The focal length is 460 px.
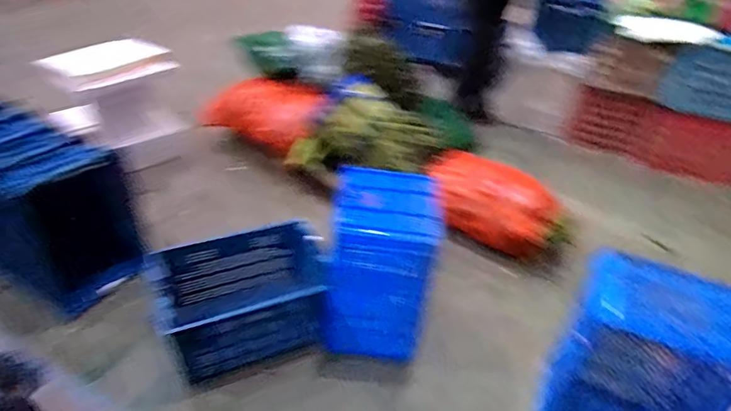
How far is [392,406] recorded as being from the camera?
5.434ft

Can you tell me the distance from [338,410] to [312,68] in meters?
1.85

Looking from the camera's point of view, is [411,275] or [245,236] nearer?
[411,275]

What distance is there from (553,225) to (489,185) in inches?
12.99

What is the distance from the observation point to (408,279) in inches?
65.74

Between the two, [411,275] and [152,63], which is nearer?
[411,275]

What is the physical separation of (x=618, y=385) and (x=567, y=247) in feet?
2.37

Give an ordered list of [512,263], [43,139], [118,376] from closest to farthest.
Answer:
1. [118,376]
2. [43,139]
3. [512,263]

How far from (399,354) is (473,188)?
2.669 ft

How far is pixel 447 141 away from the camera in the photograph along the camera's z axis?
9.381 feet

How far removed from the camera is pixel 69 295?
6.322 ft

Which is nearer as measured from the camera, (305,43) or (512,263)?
(512,263)

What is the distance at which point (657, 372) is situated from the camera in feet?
4.71

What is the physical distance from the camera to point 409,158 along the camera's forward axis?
2257 mm

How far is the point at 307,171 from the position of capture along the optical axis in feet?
8.34

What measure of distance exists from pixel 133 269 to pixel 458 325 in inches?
60.63

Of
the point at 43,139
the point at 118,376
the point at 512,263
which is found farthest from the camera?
the point at 512,263

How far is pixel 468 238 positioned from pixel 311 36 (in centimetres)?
148.6

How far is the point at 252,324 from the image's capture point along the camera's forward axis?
159.2 cm

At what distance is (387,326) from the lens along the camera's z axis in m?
1.73

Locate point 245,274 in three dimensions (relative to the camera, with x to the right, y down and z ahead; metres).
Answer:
(-0.508, 0.291, 1.946)

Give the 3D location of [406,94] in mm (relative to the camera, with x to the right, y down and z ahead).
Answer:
(227, -621, 2579)

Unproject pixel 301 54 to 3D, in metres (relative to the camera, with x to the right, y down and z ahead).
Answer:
(-0.378, -0.887, 2.704)
